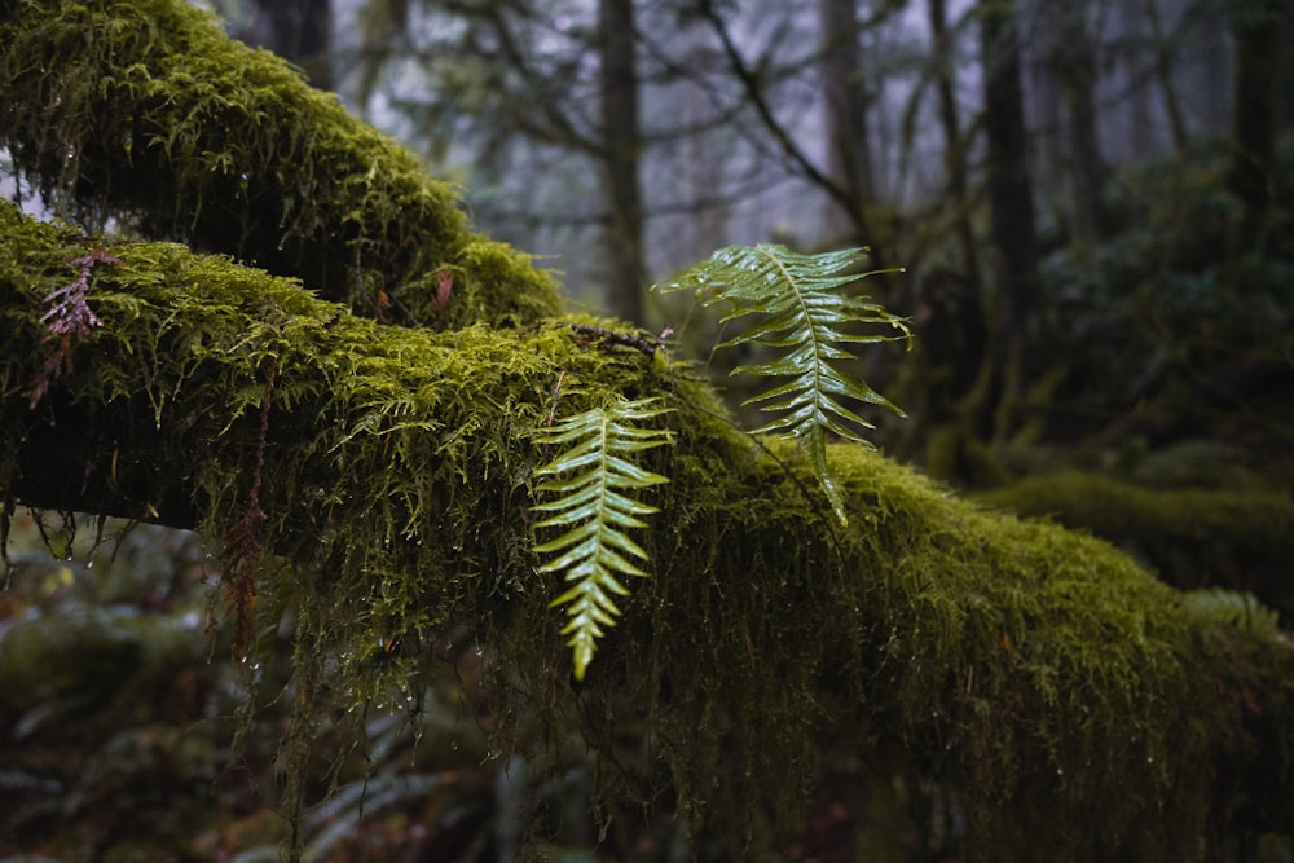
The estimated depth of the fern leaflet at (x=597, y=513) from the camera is 487 mm.
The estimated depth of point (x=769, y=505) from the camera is 634 mm.
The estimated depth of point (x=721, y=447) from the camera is 647 mm.
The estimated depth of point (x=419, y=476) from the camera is 554 mm.
